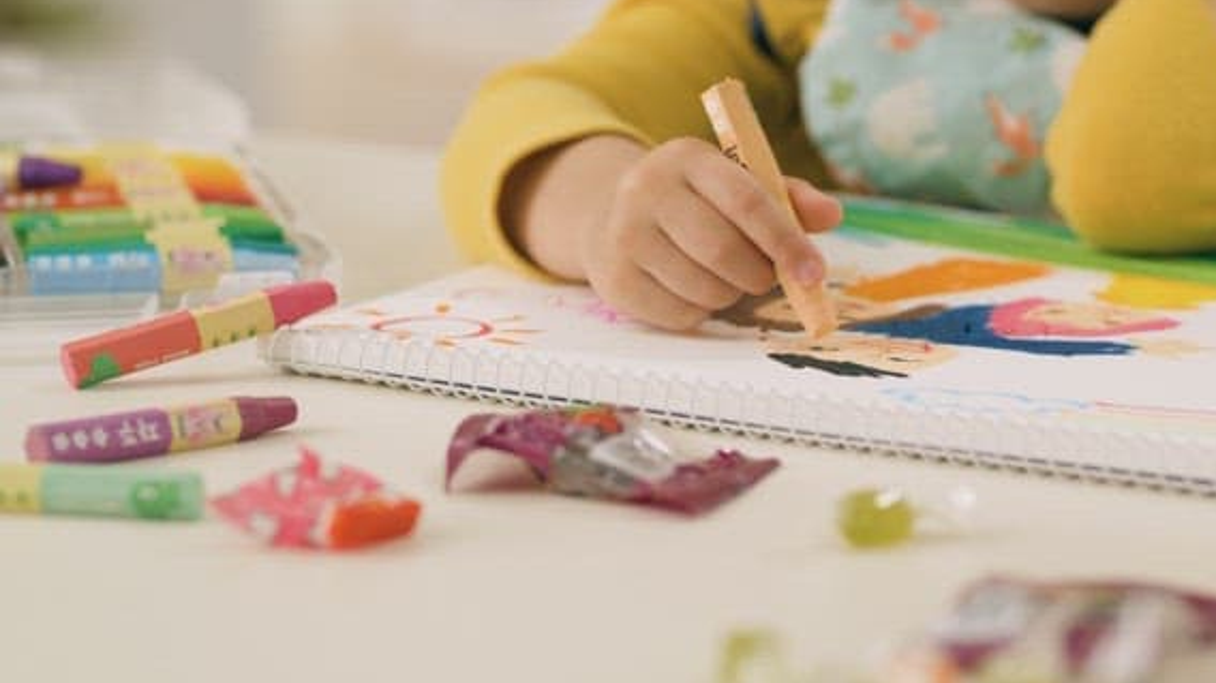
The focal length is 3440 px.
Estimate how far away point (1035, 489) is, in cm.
82.9
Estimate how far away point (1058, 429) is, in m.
0.84
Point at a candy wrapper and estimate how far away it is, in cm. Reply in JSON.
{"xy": [606, 459], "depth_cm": 82.5}
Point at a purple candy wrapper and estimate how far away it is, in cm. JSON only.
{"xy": [1080, 621], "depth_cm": 64.8}
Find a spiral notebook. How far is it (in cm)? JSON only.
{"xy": [895, 367], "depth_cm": 90.7}
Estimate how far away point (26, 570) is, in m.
0.77
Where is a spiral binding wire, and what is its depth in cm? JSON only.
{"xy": [818, 416], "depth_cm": 86.7}
